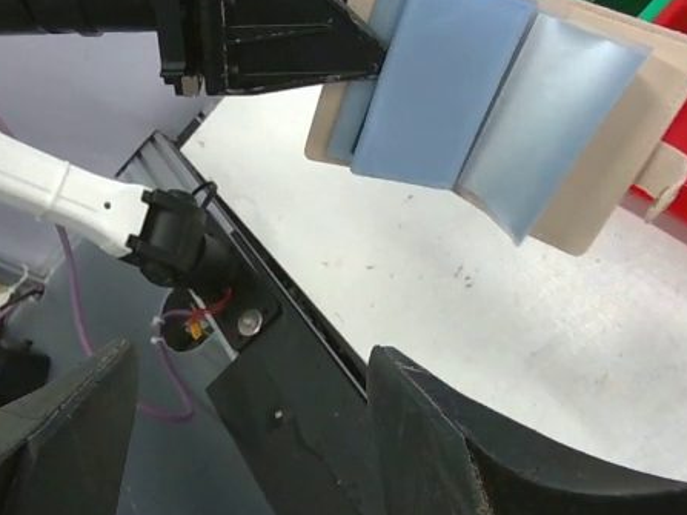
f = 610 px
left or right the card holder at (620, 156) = right
